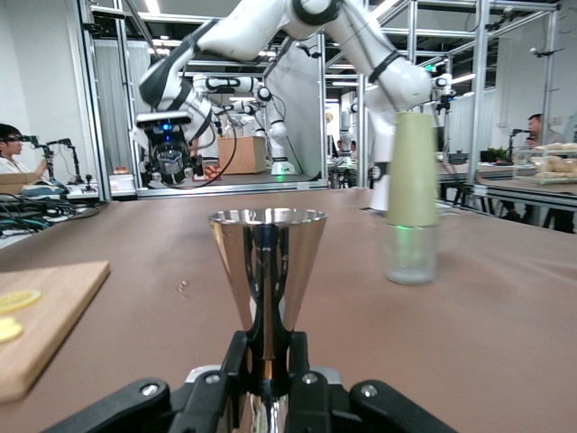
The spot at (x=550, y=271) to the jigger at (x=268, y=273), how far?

About 560 mm.

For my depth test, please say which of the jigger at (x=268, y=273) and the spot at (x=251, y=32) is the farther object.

The spot at (x=251, y=32).

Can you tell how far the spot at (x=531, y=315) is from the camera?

About 386 mm.

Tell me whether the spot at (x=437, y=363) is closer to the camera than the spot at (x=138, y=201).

Yes.

